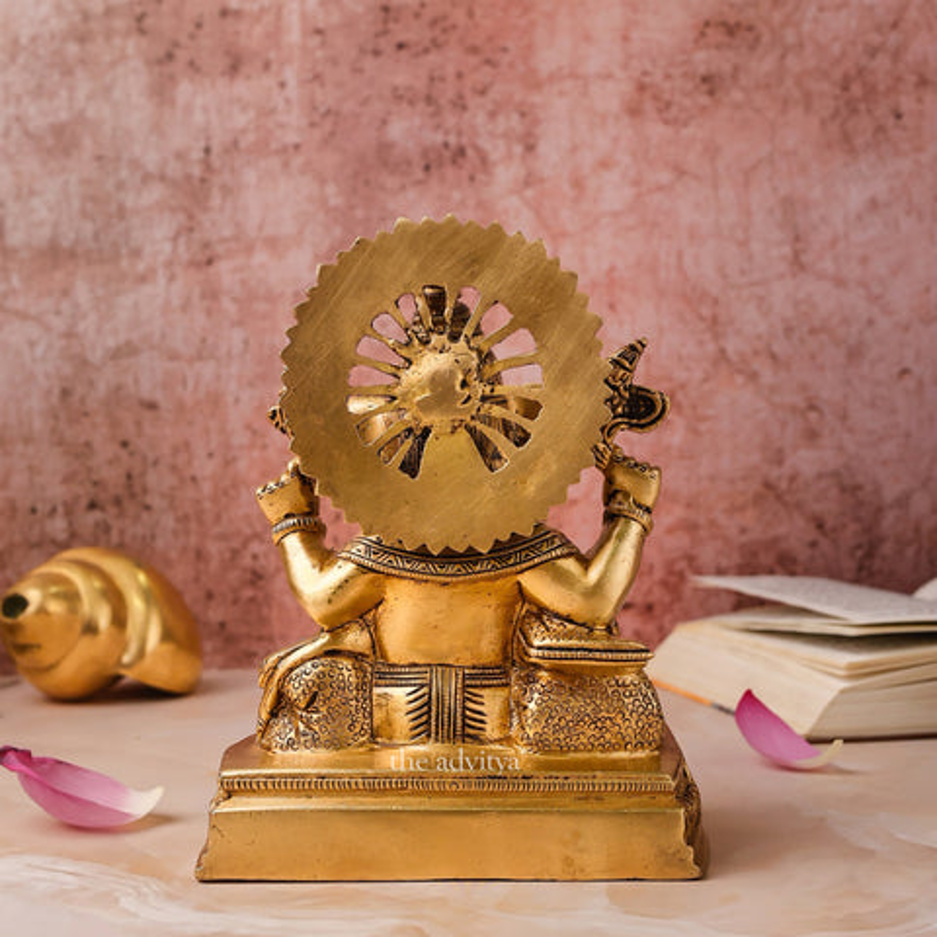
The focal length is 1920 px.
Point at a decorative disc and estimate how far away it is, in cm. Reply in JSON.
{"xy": [446, 385], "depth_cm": 67.7}
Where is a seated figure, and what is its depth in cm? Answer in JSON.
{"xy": [461, 635], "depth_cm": 69.5}
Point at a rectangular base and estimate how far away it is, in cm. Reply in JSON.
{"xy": [453, 814], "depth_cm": 65.5}
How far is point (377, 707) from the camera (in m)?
0.69
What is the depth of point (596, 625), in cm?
69.5
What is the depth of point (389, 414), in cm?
70.3
